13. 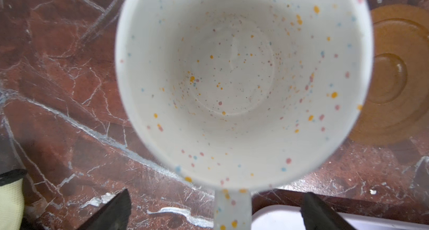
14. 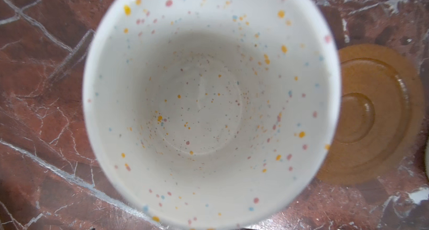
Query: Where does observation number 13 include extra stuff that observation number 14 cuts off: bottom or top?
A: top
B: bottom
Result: B
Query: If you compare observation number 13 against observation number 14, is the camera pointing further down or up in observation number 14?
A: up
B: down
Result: A
